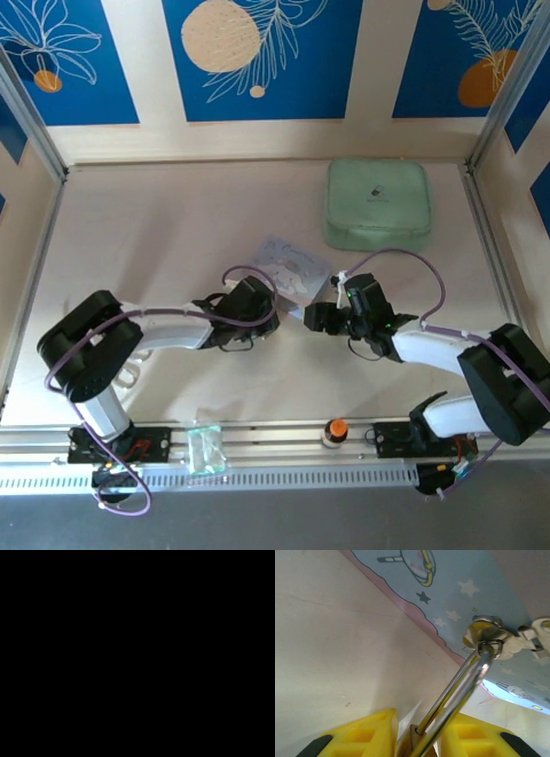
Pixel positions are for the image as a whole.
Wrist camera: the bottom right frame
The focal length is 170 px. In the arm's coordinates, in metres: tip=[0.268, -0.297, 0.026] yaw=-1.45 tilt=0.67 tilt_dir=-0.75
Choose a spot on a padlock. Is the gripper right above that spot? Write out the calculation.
Padlock: pixel (413, 743)
Spot straight below the gripper: (415, 715)
Offset right in the image ≈ -0.011 m
Offset up in the image ≈ -0.004 m
Image right, in the arm's axes = (cos(yaw), sin(yaw)) = (cos(-1.45), sin(-1.45)) = (0.121, -0.993)
Image up, in the arm's axes = (-sin(yaw), cos(yaw)) = (0.993, 0.121)
Move = offset right × image right + offset up × image up = -0.011 × (0.121, -0.993) + (-0.004) × (0.993, 0.121) = (-0.005, 0.010) m
New position = tip + move = (0.268, -0.297) + (-0.005, 0.010) = (0.263, -0.287) m
Distance to move = √((-0.005)² + 0.010²) = 0.011 m
Lined up (within 0.02 m)? 0.011 < 0.02, so yes
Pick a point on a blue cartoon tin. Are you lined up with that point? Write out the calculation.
Blue cartoon tin: pixel (481, 589)
Spot straight below the gripper: (415, 715)
Offset right in the image ≈ -0.008 m, ignoring height (the point only appears right of the landing spot because of the viewpoint)
Offset up in the image ≈ 0.054 m
Image right, in the arm's axes = (cos(yaw), sin(yaw)) = (cos(-1.45), sin(-1.45)) = (0.121, -0.993)
Image up, in the arm's axes = (-sin(yaw), cos(yaw)) = (0.993, 0.121)
Move = offset right × image right + offset up × image up = -0.008 × (0.121, -0.993) + 0.054 × (0.993, 0.121) = (0.053, 0.014) m
New position = tip + move = (0.268, -0.297) + (0.053, 0.014) = (0.321, -0.283) m
Distance to move = √(0.053² + 0.014²) = 0.055 m
Lined up (within 0.02 m)? 0.055 ≥ 0.02, so no
